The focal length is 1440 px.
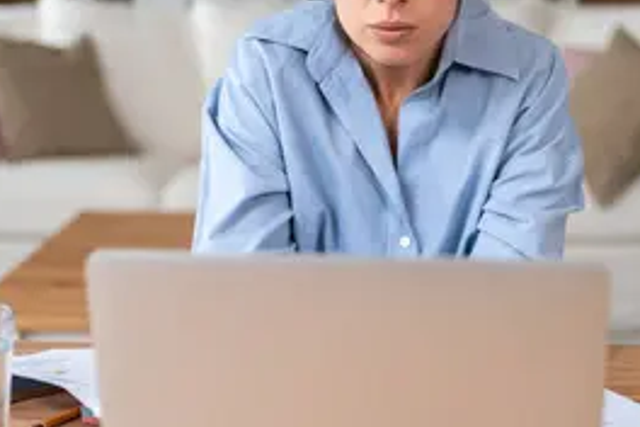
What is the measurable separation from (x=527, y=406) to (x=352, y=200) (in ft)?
1.86

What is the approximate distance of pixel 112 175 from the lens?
380 cm

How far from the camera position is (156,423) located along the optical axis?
2.76 ft

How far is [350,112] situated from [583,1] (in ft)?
15.3

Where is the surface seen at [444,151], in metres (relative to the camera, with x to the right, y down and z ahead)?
(0.12, -0.06, 1.35)

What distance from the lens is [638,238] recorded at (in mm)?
3562

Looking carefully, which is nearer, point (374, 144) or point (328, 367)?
point (328, 367)

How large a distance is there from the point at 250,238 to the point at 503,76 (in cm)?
28

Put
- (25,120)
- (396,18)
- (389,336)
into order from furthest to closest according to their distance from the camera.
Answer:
(25,120) → (396,18) → (389,336)

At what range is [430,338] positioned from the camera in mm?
803

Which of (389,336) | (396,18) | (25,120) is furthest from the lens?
(25,120)

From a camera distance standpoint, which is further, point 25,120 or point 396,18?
point 25,120

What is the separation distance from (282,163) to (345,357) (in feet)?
1.84

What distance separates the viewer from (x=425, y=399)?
81cm

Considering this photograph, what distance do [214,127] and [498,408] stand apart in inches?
24.5

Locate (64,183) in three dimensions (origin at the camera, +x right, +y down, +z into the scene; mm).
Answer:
(-660, -80, 3767)

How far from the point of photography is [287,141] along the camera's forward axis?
53.0 inches

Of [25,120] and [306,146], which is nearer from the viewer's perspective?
[306,146]

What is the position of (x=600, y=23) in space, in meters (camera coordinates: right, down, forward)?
(0.80, -0.55, 4.10)

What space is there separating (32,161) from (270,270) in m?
3.20

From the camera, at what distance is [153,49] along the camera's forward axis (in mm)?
4209

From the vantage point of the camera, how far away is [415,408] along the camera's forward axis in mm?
815

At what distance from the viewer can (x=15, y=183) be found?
12.3 feet
